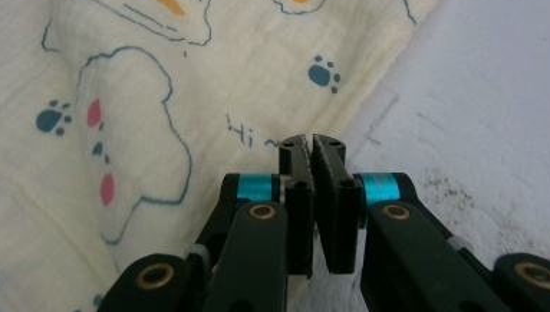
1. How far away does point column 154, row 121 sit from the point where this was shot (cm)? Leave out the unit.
10.6
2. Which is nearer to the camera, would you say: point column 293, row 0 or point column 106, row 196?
point column 106, row 196
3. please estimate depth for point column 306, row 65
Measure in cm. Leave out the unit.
13.3
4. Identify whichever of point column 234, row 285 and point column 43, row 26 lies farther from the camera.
point column 43, row 26
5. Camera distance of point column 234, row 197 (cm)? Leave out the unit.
8.2
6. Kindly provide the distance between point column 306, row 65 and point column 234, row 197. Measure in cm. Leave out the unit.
7.6
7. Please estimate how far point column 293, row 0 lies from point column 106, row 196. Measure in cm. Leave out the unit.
11.9
